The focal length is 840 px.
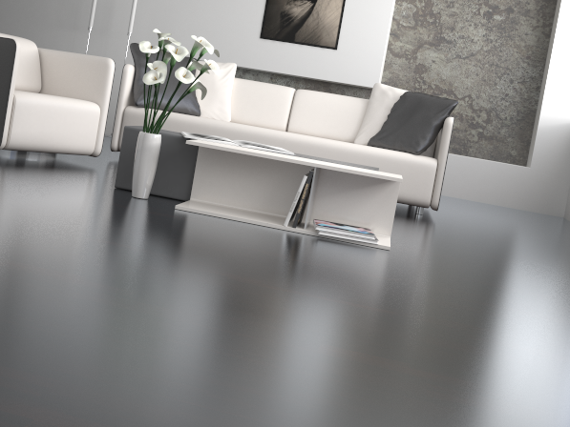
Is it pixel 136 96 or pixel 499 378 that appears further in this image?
pixel 136 96

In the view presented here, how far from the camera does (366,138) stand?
5922 millimetres

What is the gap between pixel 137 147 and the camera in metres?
3.88

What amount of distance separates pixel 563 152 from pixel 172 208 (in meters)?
4.85

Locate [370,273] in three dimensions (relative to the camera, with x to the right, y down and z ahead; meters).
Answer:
(0.30, 0.21, 3.04)

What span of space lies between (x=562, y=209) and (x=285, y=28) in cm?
300

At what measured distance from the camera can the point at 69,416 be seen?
1297 millimetres

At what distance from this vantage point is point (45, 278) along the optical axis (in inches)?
82.8

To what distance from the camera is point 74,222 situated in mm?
2975

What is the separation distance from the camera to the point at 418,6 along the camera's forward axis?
7.93m

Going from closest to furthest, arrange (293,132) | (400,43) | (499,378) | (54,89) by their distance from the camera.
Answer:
1. (499,378)
2. (54,89)
3. (293,132)
4. (400,43)

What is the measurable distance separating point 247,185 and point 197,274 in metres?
1.56

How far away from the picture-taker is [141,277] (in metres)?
2.31

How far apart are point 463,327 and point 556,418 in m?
0.69

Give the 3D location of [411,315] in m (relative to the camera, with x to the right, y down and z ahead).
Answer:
(0.36, 0.29, 2.47)

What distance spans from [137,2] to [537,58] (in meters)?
3.83

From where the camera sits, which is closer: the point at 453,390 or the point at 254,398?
the point at 254,398

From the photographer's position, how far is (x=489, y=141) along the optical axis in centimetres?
795

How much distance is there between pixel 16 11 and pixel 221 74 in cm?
330

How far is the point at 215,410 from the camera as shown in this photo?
4.73 ft

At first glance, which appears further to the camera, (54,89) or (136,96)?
(136,96)

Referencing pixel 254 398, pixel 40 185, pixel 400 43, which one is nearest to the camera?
pixel 254 398

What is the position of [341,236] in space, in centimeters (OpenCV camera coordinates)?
(24, 10, 368)
